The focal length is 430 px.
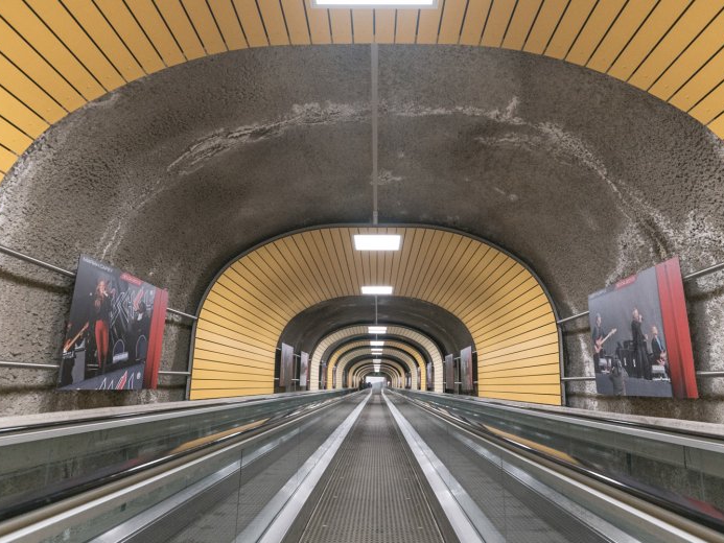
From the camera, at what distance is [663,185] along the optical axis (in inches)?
182

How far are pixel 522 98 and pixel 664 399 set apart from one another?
404 cm

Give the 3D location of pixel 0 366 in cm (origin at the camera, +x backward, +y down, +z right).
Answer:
(-421, 91, -346)

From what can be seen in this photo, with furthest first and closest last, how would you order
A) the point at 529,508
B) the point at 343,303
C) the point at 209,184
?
the point at 343,303
the point at 209,184
the point at 529,508

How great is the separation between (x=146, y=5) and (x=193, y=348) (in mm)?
6344

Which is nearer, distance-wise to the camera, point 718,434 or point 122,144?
point 718,434

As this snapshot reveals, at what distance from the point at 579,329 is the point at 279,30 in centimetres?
679

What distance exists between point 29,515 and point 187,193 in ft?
19.4

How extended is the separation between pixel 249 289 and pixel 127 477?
903 centimetres

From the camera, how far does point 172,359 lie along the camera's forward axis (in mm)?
7853

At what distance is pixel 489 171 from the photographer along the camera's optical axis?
6.42 m

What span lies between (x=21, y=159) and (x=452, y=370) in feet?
55.6

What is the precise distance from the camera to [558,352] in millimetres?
7978

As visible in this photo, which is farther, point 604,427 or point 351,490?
point 351,490

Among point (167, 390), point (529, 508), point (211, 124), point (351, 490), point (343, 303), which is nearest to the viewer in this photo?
point (529, 508)

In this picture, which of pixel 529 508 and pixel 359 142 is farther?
pixel 359 142

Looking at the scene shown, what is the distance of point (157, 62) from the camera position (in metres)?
3.91

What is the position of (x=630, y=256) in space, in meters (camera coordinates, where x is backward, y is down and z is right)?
(-5.62, -0.21, 3.63)

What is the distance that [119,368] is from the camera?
5966mm

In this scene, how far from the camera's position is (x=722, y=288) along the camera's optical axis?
4.24 m

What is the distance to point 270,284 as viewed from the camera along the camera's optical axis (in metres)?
11.0

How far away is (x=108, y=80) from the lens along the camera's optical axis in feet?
13.1

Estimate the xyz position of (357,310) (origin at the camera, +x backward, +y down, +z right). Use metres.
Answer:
(-18.42, 1.69, -0.16)
